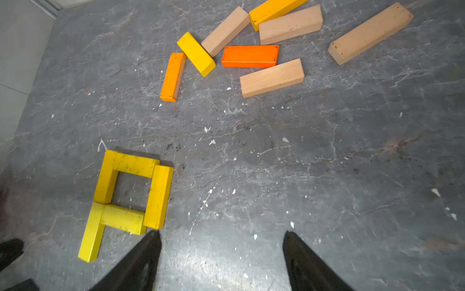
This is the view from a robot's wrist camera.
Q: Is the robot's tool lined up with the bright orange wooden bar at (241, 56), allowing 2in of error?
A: No
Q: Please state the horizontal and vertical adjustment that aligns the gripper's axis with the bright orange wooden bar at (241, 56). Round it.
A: 1in right, 4in up
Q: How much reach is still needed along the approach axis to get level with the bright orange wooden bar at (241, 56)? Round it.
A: 9in
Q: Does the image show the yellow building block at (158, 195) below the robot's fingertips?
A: No
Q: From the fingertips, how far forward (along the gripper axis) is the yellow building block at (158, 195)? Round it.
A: 5in
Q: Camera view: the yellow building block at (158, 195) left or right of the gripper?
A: Left
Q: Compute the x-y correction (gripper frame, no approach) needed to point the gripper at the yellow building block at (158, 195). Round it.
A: 4in left, 4in down
